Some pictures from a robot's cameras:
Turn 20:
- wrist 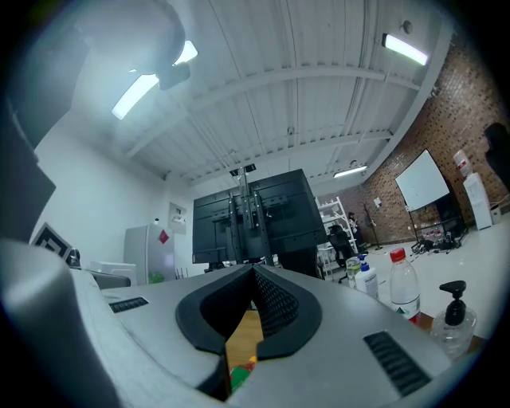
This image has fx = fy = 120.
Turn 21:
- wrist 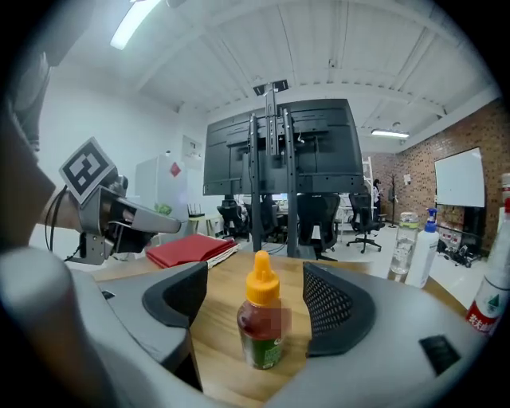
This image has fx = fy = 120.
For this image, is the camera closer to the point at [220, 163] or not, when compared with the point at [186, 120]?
yes
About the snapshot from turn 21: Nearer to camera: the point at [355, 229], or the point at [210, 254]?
Closer: the point at [210, 254]
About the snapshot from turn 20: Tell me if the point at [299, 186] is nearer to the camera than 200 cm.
yes
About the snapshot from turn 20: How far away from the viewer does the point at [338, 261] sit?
Roughly 214 cm.
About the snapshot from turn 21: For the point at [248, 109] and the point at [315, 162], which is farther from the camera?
The point at [248, 109], by depth.
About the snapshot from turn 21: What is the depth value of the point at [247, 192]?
About 87 cm.
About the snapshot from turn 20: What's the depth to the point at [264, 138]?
Roughly 228 cm from the viewpoint.
